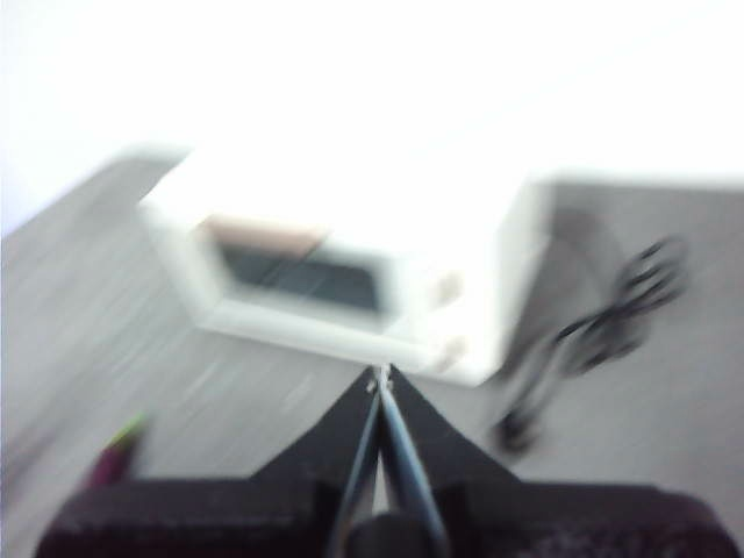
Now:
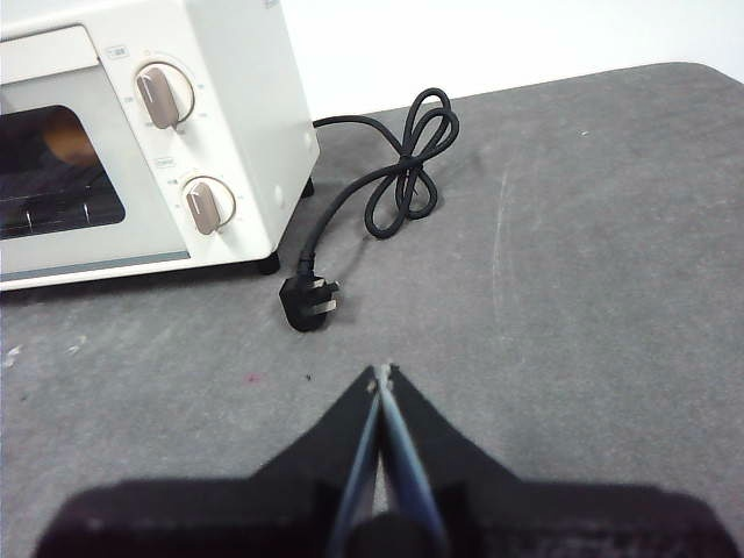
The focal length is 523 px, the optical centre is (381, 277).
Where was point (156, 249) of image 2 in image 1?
[396, 356]
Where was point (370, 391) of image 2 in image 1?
on the gripper
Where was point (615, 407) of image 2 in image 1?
out of view
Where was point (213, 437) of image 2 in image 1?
hidden
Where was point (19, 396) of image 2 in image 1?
hidden
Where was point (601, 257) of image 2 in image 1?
out of view
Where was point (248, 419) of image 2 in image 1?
hidden
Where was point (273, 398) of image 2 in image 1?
hidden
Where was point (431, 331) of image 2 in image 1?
hidden
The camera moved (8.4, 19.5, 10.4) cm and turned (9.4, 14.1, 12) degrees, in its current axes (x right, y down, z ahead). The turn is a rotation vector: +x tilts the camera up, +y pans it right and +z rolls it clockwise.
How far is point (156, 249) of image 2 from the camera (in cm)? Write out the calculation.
Same point in image 1: (396, 356)
Lens distortion: small
With the camera's turn undone = (396, 356) rotated by (-9.4, -14.1, -12) degrees = (291, 458)
Parallax in y = 458 - 249 = 209 px
Pixels from centre = 458 - 277 = 181 px
Depth = (focal length * move down - pixels from centre * move ahead) / parallax = (523 * 19.5 - 181 * 10.4) / 209 = (10198.5 - 1882.4) / 209 = 8316.1 / 209 = 39.8 cm
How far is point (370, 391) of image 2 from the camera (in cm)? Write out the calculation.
Same point in image 1: it moves with the camera, so can't triangulate
Depth by eye ~ 11.1 cm
